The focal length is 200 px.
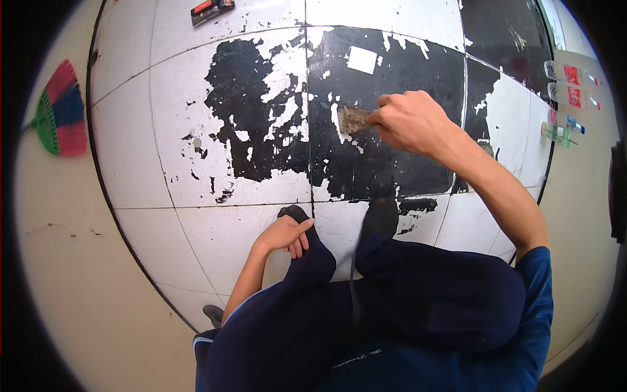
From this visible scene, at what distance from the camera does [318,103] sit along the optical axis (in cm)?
37.8

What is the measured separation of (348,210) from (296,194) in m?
0.134

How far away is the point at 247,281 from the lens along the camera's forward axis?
0.345 metres

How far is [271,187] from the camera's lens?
0.455 m

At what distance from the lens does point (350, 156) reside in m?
0.433

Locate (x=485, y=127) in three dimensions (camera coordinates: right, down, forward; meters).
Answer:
(0.482, -0.191, 0.411)

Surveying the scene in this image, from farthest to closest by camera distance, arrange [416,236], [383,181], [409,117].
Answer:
[416,236]
[383,181]
[409,117]

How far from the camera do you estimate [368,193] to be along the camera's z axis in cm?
47.6

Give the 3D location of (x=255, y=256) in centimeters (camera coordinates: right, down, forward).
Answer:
(-13.0, 12.9, 37.5)

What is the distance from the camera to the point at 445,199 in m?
0.508

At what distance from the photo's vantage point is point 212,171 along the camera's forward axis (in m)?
0.426

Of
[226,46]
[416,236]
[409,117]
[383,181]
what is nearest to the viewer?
[409,117]

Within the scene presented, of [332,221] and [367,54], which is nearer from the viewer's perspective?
[367,54]

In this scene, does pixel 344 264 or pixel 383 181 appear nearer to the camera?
pixel 383 181

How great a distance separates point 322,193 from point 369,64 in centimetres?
30.9

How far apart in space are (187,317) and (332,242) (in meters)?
0.958

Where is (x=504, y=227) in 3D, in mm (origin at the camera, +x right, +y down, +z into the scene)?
(271, 52, 198)

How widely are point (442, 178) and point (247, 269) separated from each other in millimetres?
530

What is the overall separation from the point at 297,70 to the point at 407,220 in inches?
18.67

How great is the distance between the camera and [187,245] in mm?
531

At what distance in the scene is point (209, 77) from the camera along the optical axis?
1.077 feet

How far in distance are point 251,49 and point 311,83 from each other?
150 mm

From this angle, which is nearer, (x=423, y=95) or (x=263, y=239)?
(x=423, y=95)
